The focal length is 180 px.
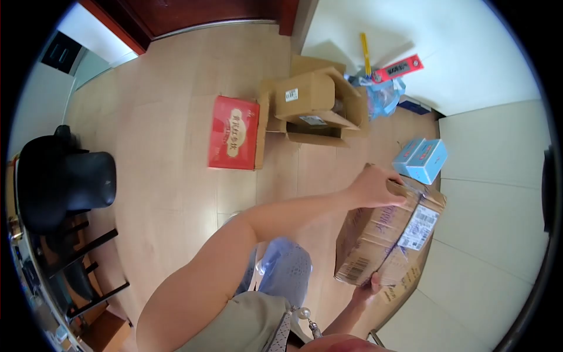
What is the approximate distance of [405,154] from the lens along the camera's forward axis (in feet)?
2.726

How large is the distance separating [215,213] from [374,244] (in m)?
0.749

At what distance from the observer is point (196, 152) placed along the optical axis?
830 mm

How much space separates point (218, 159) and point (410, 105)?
3.642 feet

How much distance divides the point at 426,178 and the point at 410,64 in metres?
0.538

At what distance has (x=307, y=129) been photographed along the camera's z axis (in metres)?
0.851

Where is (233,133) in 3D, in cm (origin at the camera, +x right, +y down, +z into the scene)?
(-16.0, -18.8, 57.5)

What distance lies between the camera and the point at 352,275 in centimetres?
37.4

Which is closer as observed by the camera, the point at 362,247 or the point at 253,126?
the point at 362,247

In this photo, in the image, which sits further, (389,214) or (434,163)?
(434,163)

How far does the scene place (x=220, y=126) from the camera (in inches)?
21.70

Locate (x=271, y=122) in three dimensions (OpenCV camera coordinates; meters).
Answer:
(-0.038, -0.273, 0.702)

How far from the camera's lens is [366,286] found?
376 millimetres

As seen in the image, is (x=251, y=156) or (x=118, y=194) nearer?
(x=251, y=156)

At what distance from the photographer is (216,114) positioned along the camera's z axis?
0.546 meters

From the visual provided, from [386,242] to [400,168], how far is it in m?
0.687

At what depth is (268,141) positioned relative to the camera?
0.847m

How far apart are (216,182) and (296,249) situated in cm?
53.3

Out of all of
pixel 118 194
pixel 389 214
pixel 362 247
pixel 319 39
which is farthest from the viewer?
pixel 118 194

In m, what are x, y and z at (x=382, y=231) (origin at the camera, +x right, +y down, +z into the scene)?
(0.209, 0.087, 0.322)

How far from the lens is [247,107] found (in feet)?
1.944

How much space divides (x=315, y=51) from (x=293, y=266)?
0.776 m

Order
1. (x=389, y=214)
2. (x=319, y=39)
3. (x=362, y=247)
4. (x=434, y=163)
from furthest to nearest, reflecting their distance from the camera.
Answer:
1. (x=434, y=163)
2. (x=319, y=39)
3. (x=362, y=247)
4. (x=389, y=214)
